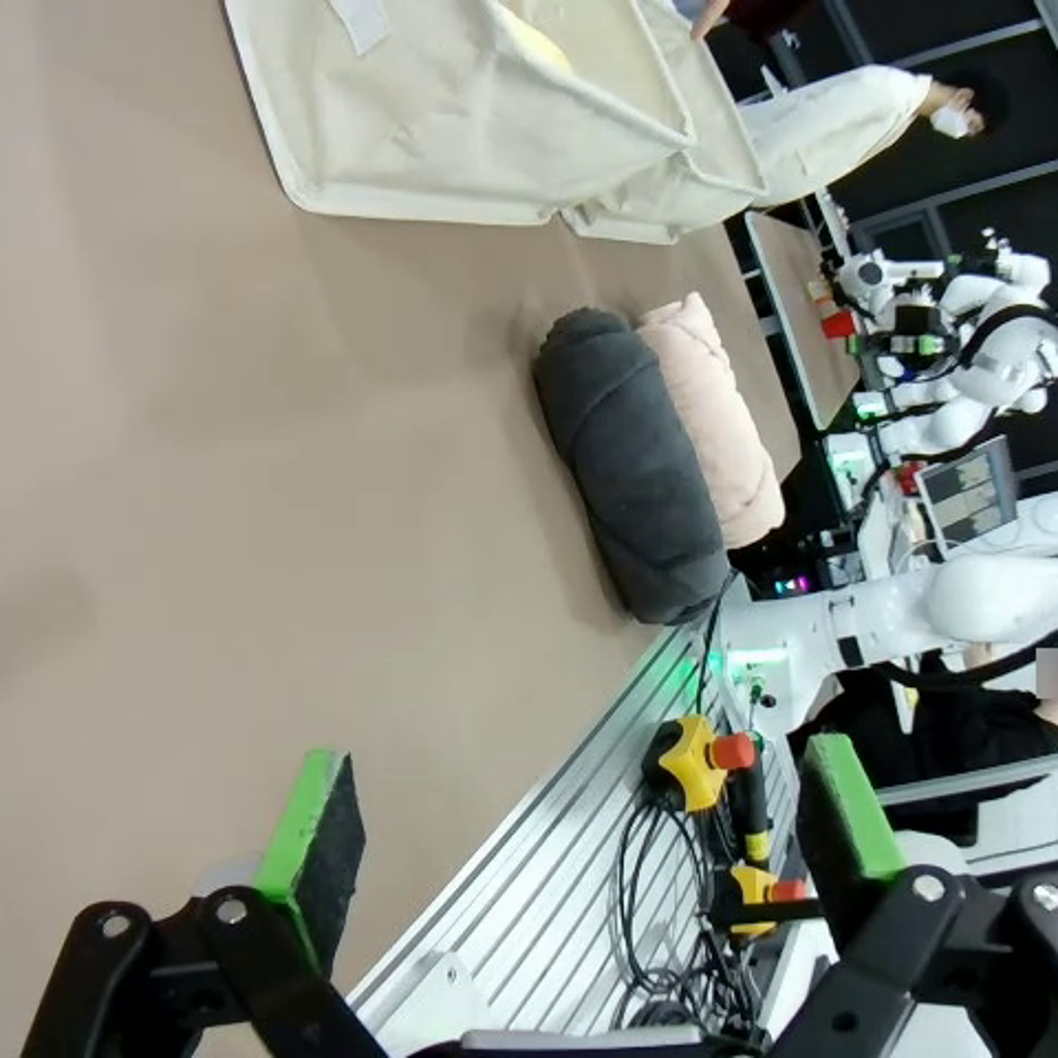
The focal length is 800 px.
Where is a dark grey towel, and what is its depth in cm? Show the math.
Position in the image: (616, 428)
Endpoints: (580, 487), (688, 442)
Size in pixels = √((688 − 580)² + (487 − 442)²) = 117 px
Actual size ≈ 7.5 cm
Depth = focal length × actual size ÷ size in pixels = 800 × 7.5 ÷ 117 = 51.3 cm
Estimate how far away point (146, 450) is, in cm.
25.7
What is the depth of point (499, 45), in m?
0.288
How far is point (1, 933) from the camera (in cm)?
16.8
